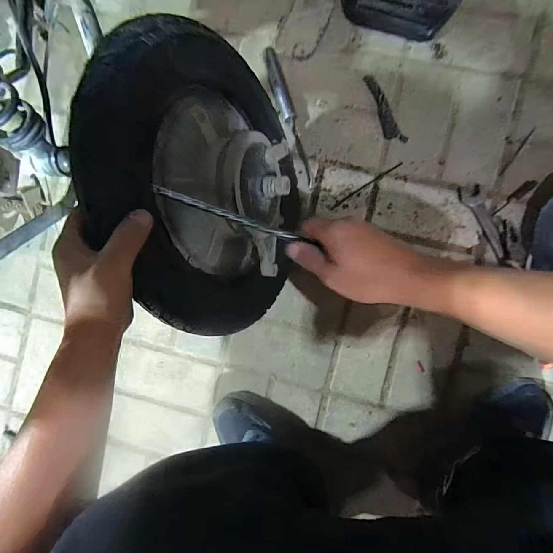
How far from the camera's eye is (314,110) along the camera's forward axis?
57.3 centimetres

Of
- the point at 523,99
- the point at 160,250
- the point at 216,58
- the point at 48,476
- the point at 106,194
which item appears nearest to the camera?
the point at 48,476

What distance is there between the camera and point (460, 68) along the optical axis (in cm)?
55.4

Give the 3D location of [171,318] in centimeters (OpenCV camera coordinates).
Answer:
(-10.7, 4.3, 33.4)

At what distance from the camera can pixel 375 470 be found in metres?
0.567

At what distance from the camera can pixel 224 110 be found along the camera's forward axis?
0.420 meters

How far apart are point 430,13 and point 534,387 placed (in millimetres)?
620

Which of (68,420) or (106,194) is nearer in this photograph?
(68,420)

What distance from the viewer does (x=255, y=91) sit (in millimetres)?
460

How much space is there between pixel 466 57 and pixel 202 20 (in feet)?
1.534

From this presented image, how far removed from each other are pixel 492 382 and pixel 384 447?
8.27 inches

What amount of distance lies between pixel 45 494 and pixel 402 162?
612 mm

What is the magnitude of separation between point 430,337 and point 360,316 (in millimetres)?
121

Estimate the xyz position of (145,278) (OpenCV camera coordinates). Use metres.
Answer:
(-0.122, 0.002, 0.305)

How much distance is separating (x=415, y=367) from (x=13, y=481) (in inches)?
21.37

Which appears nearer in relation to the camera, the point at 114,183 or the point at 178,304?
the point at 114,183

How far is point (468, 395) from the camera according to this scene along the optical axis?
0.547 metres

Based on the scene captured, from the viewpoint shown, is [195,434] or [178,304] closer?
[178,304]

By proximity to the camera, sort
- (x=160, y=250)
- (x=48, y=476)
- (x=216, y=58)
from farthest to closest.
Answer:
(x=216, y=58) → (x=160, y=250) → (x=48, y=476)

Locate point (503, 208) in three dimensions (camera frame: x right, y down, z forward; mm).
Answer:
(375, -113, 542)

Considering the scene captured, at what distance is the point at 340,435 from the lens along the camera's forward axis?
0.582 metres

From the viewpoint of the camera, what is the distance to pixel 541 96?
21.32 inches

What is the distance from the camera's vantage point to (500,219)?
21.24 inches
